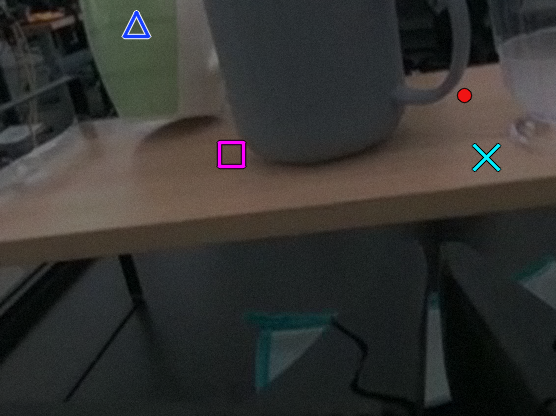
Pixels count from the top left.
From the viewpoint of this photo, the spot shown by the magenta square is 32.4 centimeters away.
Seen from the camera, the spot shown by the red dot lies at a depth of 33.3 centimeters.
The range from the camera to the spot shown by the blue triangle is 33.8 centimeters.
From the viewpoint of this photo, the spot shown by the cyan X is 25.3 centimeters away.
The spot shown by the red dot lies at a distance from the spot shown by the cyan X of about 9.1 centimeters.
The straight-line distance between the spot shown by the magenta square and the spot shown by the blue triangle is 8.6 centimeters.
